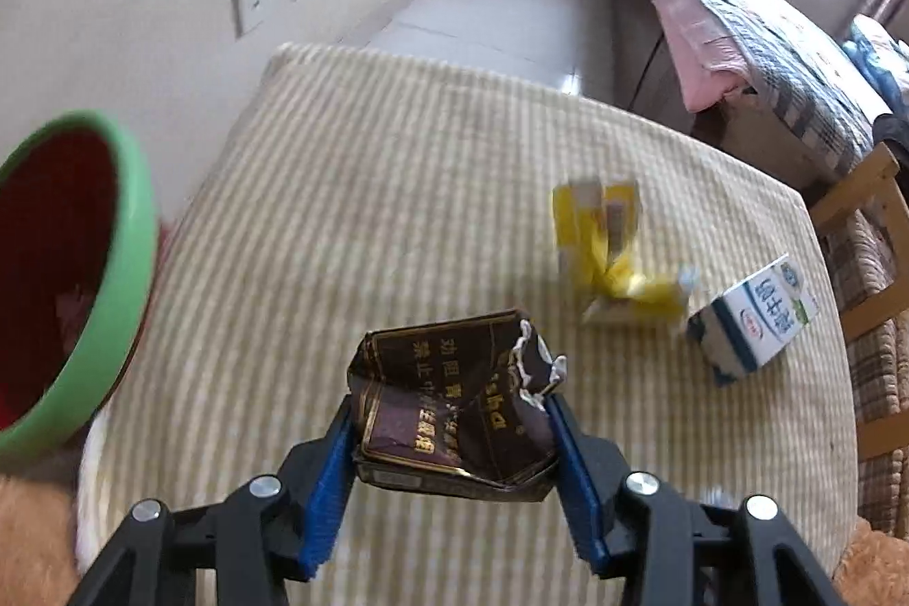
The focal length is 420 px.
Operator: Estimate the distance from the camera to the bed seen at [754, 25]. (in cm)
Robot: 51.9
Operator: What's the camera depth reading for the striped tablecloth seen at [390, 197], in cm?
Robot: 24.5
Operator: Is the breadth of the crumpled dark brown cigarette pack smaller than 2.4cm?
Robot: nope
Operator: Quick one: depth of the crumpled dark brown cigarette pack, in cm?
Robot: 10.3
